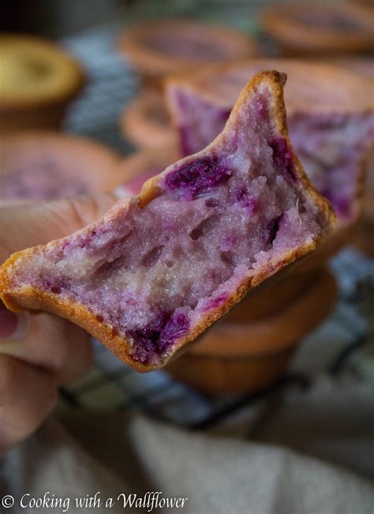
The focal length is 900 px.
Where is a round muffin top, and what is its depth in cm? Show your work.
Location: (183, 45)
Edge pixels: (120, 46), (256, 45)
Span in pixels = √((256 − 120)² + (46 − 45)²) = 136 px
True span ≈ 7.5 cm
Distance from the camera = focal length × true span ÷ span in pixels = 900 × 7.5 ÷ 136 = 49.6 cm
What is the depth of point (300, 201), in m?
0.210
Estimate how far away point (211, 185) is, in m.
0.209
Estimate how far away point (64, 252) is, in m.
0.203
